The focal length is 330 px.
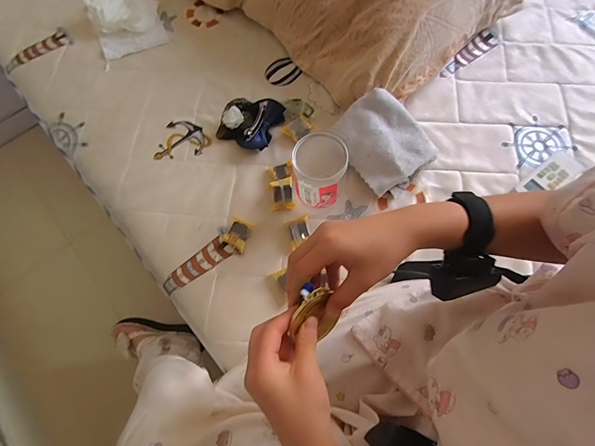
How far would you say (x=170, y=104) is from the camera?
67.2 cm

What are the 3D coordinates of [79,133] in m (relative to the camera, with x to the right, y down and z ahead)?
(-0.428, -0.176, 0.653)

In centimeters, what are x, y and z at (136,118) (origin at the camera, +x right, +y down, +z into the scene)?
(-31.9, -20.7, 66.1)

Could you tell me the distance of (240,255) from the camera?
0.57 metres

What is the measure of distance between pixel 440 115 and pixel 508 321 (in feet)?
1.65

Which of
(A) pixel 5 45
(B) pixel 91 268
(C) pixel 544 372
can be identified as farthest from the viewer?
(B) pixel 91 268

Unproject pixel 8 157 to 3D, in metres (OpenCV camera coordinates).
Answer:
(-0.968, -0.221, 1.114)

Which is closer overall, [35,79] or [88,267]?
[35,79]

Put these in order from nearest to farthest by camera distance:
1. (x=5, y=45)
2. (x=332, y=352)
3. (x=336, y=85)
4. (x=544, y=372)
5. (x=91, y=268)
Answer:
(x=544, y=372) < (x=332, y=352) < (x=336, y=85) < (x=5, y=45) < (x=91, y=268)

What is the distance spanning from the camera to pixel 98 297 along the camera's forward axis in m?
1.00

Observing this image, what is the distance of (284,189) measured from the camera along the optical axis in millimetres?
588

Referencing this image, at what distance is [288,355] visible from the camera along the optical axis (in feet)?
1.03

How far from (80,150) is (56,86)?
0.17 metres

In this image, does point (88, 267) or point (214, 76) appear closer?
point (214, 76)

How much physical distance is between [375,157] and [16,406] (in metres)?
1.04

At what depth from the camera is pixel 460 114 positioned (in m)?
0.66

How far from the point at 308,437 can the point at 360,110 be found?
493 mm

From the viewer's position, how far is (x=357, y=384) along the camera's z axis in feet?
1.29

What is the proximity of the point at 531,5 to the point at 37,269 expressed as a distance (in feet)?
4.79

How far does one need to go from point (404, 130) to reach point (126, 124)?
1.746ft

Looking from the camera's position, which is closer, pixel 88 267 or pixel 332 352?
pixel 332 352

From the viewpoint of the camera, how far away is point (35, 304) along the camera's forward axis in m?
0.96

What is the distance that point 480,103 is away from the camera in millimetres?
665
